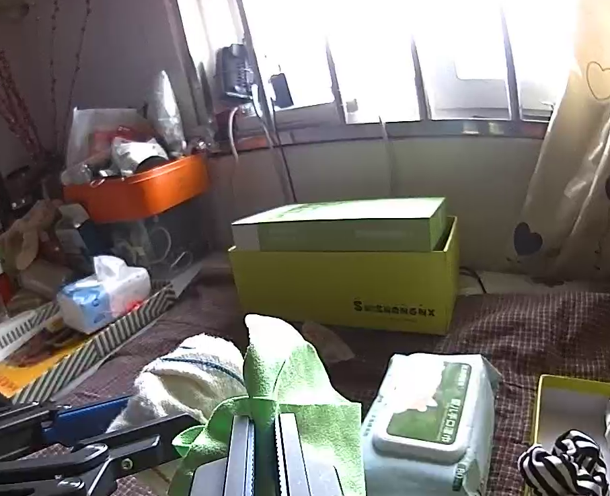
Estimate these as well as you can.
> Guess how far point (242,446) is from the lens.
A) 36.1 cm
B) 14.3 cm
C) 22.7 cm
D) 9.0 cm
D) 9.0 cm
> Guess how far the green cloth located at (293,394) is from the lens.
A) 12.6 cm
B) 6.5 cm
A) 12.6 cm
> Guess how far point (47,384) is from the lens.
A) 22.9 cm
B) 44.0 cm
B) 44.0 cm
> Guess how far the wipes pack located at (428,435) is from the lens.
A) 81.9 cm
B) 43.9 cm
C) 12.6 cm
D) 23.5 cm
D) 23.5 cm
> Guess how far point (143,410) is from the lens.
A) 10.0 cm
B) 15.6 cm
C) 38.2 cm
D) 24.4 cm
B) 15.6 cm
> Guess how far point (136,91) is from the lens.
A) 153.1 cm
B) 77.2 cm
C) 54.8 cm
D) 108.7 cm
B) 77.2 cm
